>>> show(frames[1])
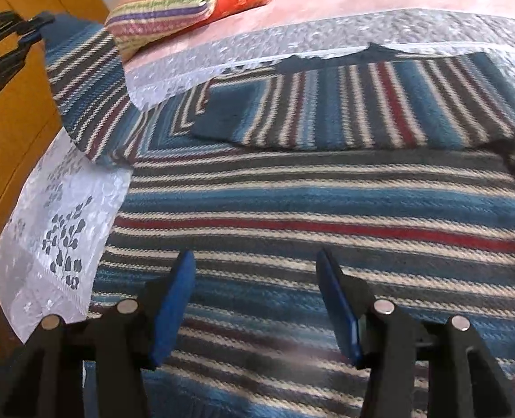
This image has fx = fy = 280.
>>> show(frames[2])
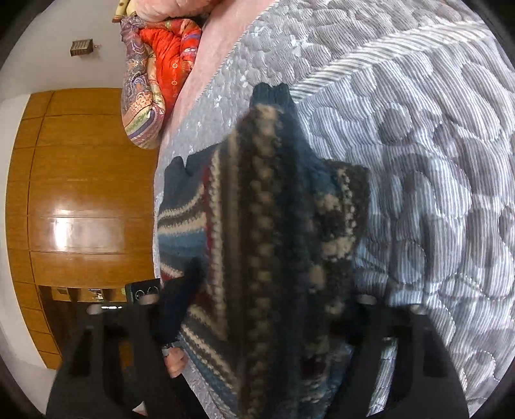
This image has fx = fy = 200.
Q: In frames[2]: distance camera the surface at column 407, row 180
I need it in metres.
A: 0.07
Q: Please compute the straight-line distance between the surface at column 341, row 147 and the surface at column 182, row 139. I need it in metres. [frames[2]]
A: 0.43
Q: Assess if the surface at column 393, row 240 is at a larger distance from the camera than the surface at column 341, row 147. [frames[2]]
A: nope
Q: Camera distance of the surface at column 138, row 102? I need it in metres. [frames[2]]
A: 0.49
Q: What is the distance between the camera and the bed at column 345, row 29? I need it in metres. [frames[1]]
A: 0.40
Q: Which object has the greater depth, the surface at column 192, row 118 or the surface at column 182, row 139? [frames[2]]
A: surface at column 182, row 139
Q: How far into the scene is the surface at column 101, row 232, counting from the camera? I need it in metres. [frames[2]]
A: 1.58
